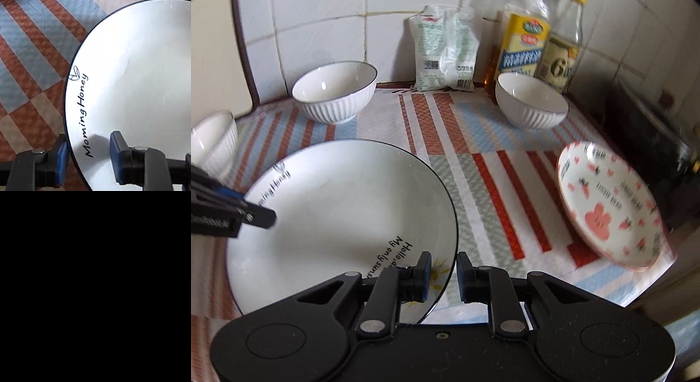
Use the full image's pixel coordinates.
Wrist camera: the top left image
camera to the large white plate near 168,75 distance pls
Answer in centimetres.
Depth: 20.4 cm.
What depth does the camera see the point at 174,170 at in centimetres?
Roughly 9.6 cm.
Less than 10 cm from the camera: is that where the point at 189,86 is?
No
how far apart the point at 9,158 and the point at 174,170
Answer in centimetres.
~12.9 cm
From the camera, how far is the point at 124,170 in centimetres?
About 10.3 cm from the camera.
